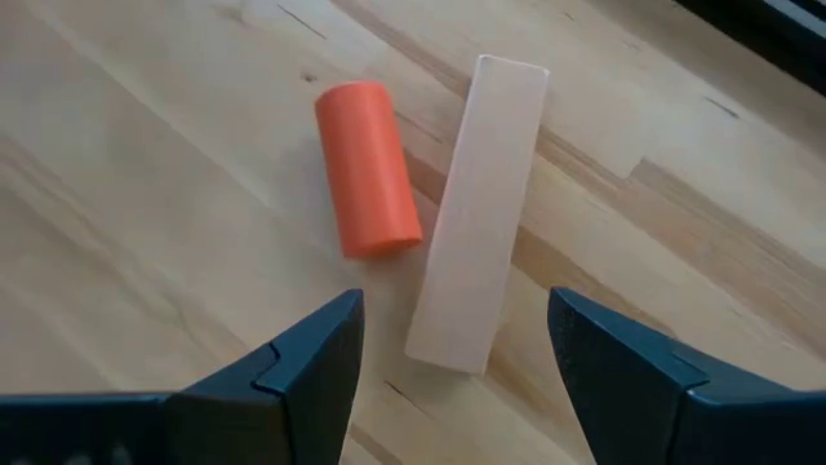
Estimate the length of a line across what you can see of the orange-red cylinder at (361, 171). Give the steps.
Physical span ~ 3.0 cm
Edges: (328, 178), (405, 162)
Apparent span = sqrt((405 - 328)**2 + (178 - 162)**2) = 79 px
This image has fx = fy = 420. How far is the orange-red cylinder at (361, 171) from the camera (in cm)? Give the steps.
Depth = focal length * physical span / apparent span = 420 * 3.0 / 79 = 15.9 cm
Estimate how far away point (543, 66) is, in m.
0.19
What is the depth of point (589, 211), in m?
0.18
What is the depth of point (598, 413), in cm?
8.3
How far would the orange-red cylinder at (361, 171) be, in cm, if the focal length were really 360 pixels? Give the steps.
Depth = focal length * physical span / apparent span = 360 * 3.0 / 79 = 13.7 cm
